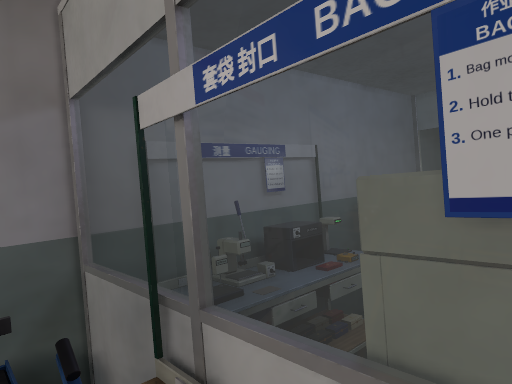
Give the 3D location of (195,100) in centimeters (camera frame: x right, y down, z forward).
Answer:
(-16.8, -25.4, 99.2)

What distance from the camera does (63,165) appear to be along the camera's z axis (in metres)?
2.082

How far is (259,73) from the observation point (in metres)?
0.791

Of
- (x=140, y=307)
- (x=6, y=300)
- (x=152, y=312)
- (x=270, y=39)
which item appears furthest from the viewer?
(x=6, y=300)

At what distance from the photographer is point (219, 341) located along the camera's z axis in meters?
1.067

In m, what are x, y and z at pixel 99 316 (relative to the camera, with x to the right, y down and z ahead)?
(-0.848, 0.674, 1.935)

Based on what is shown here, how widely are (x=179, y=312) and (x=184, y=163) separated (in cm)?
51.7

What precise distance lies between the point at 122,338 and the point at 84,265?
1.907 ft

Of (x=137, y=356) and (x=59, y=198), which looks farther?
(x=59, y=198)

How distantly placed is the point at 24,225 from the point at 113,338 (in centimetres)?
79.2

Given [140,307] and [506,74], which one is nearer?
[506,74]

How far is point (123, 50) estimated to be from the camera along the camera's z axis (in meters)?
1.441

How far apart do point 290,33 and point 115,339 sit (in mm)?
1669

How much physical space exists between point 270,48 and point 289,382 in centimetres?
76.7

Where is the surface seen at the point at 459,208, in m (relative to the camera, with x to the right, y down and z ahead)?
(0.287, 0.023, 0.504)

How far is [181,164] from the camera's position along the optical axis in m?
1.145

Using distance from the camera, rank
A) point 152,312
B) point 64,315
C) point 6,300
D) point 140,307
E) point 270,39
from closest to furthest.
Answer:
1. point 270,39
2. point 152,312
3. point 140,307
4. point 6,300
5. point 64,315

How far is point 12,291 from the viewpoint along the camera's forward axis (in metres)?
1.898

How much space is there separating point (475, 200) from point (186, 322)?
0.997 m

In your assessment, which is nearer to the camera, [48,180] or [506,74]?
[506,74]

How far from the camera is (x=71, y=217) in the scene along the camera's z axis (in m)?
2.100

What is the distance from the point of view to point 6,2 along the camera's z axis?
6.331 feet

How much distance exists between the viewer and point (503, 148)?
1.509 feet
